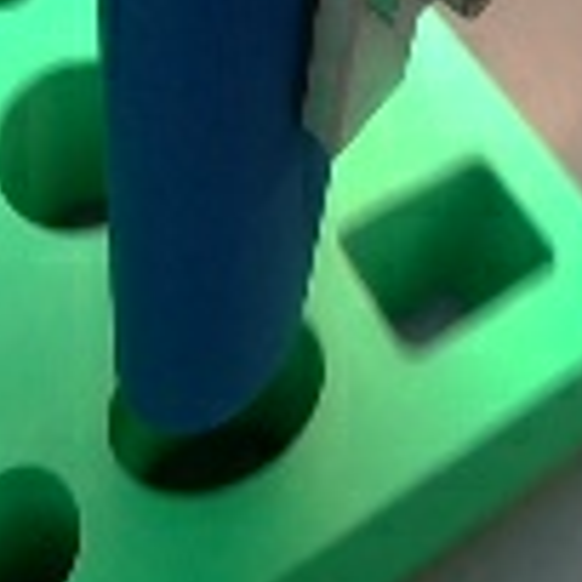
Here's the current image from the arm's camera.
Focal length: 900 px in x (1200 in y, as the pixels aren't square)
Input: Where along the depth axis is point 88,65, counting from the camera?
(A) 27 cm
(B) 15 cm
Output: A
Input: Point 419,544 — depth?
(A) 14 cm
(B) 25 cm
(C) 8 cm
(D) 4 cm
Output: B
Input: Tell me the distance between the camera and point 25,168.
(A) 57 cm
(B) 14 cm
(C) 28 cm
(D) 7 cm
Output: C
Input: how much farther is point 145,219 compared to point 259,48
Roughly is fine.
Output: 3 cm
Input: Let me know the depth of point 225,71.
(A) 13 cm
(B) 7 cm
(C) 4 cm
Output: A
